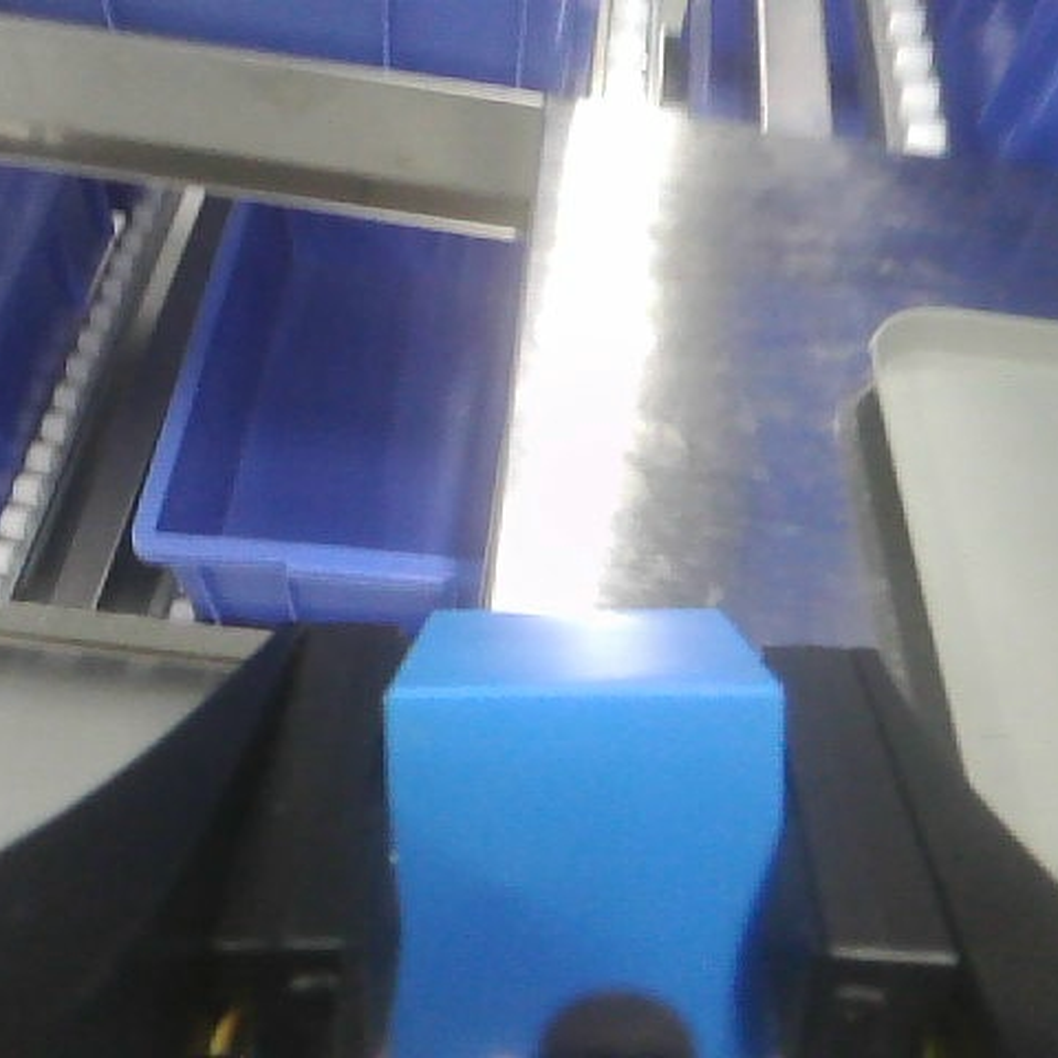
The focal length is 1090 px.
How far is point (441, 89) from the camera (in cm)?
53.7
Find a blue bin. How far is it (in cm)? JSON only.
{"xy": [322, 474], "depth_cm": 99.4}
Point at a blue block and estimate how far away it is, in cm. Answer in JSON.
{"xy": [587, 761], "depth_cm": 9.1}
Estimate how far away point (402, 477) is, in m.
1.001
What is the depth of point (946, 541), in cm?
37.2
